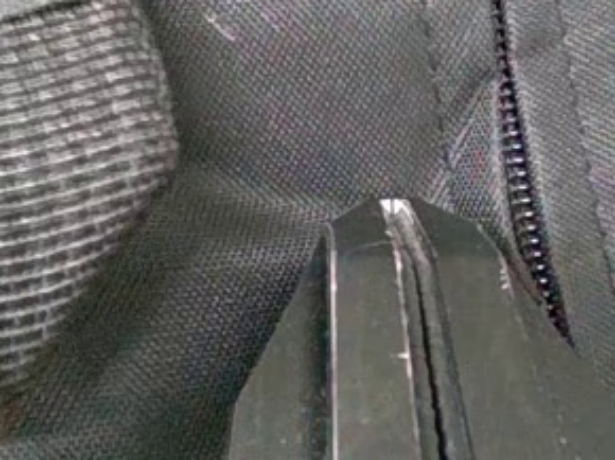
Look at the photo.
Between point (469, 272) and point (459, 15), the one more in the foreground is point (469, 272).
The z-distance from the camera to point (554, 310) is ninety-six millimetres.
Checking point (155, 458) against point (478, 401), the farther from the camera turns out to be point (155, 458).
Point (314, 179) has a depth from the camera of ninety-nine millimetres.
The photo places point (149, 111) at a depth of seventy-nine millimetres.
